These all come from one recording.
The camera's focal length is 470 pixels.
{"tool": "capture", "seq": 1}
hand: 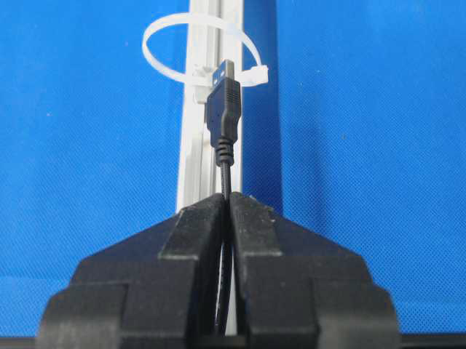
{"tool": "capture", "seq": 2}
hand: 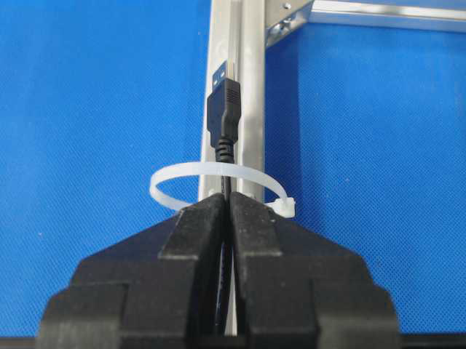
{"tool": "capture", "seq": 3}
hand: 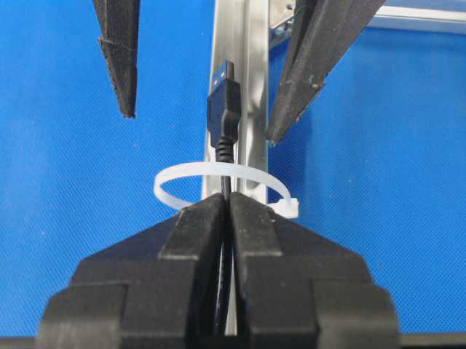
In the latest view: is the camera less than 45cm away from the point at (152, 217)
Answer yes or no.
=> yes
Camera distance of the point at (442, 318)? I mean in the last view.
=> Looks like 20.1cm.
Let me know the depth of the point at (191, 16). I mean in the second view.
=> About 27.8cm from the camera.
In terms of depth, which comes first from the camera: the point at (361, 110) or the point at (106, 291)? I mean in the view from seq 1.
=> Pretty sure it's the point at (106, 291).
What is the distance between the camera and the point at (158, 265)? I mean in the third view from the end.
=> Depth: 8.1cm.
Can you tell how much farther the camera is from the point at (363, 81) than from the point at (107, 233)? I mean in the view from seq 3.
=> Close to 4.2cm.
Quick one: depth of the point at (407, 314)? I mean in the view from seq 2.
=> Its depth is about 20.1cm.
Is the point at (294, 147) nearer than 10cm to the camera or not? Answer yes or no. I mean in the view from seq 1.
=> no
